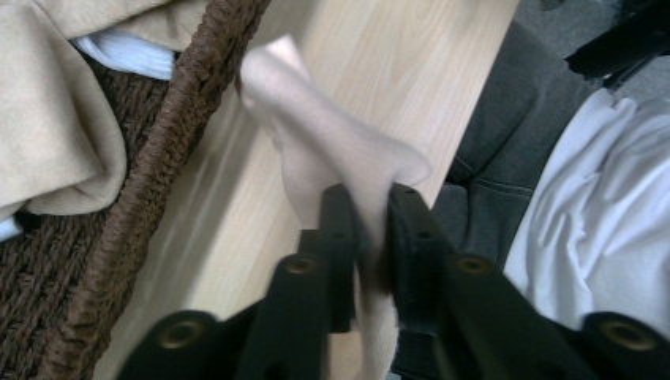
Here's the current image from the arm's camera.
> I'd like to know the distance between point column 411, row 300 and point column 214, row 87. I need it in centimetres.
Estimated: 10.5 centimetres.
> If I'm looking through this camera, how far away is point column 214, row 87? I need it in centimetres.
Looks like 13.2 centimetres.
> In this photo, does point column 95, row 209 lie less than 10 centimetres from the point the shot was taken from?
No.
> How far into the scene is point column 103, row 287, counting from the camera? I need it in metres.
Estimated at 0.104 metres.
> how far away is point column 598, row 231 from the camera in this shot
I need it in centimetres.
I'd say 30.1 centimetres.
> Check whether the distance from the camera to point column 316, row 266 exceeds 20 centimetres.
No.
